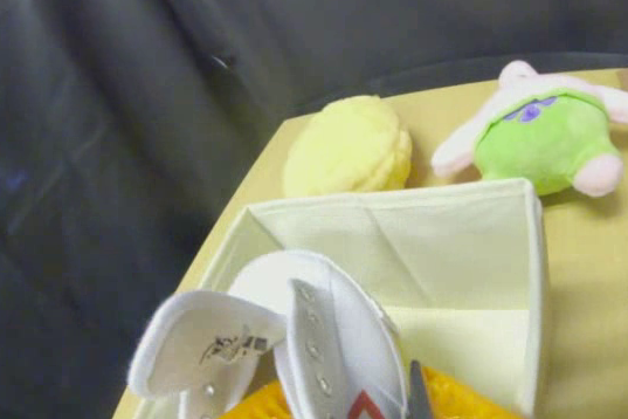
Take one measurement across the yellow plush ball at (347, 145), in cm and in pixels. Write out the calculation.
Actual size ~ 14.7 cm
Opposite edges: (287, 149), (412, 141)
Size in pixels = sqrt((412 - 287)**2 + (149 - 141)**2) = 125 px
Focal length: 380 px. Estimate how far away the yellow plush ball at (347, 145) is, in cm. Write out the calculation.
Distance from the camera = focal length * actual size / size in pixels = 380 * 14.7 / 125 = 44.7 cm
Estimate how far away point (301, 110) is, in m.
0.94
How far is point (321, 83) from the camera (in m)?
0.86
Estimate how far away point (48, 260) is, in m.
0.54
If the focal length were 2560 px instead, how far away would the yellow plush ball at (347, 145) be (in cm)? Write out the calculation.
Distance from the camera = focal length * actual size / size in pixels = 2560 * 14.7 / 125 = 301.1 cm
